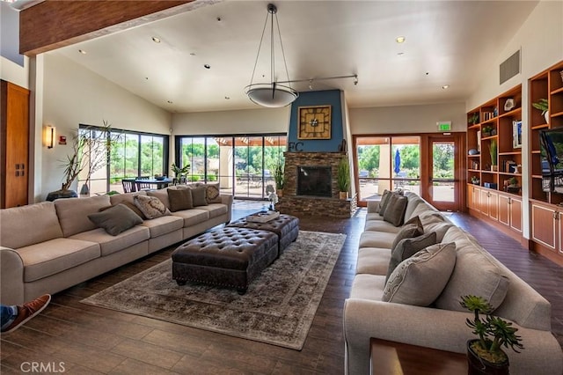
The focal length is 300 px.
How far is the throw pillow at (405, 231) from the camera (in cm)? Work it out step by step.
Edges: (391, 245), (423, 227)
Physical size ≈ 29.1 cm
Size in the image = sqrt((423 - 391)^2 + (245 - 227)^2) = 37 px
Distance = focal length * physical size / size in the image = 300 * 29.1 / 37 = 235.9 cm
